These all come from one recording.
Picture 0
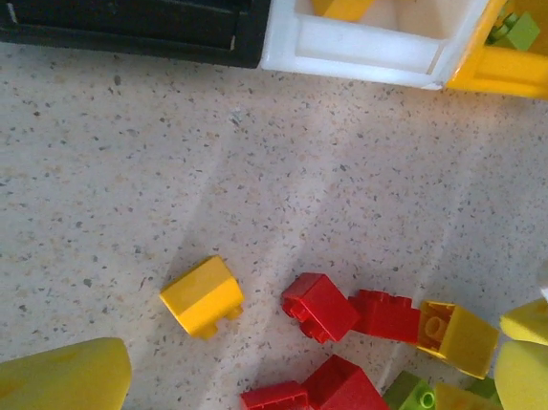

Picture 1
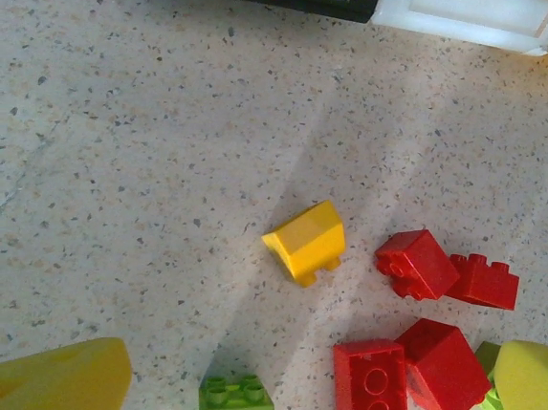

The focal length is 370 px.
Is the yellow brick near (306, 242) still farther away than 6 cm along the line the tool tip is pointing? Yes.
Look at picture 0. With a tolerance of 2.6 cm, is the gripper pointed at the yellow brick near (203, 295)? No.
